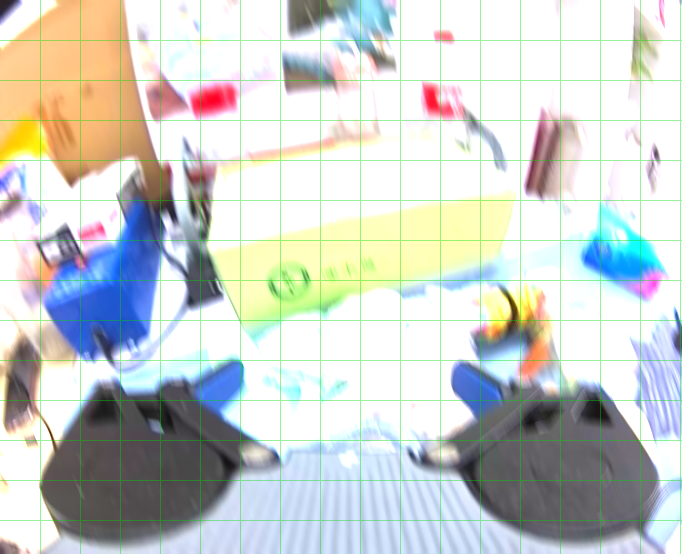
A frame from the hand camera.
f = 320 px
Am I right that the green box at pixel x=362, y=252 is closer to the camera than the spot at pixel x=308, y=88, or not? yes
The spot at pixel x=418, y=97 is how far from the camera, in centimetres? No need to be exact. 50 cm
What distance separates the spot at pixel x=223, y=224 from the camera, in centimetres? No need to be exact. 26 cm
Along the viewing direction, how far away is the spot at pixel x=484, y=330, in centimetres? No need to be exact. 23 cm
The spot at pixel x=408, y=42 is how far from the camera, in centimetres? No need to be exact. 42 cm
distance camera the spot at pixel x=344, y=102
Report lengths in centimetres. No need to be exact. 35 cm
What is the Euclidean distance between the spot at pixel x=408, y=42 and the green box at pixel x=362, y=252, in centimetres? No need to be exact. 43 cm
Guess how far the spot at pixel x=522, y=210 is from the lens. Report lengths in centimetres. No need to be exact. 41 cm
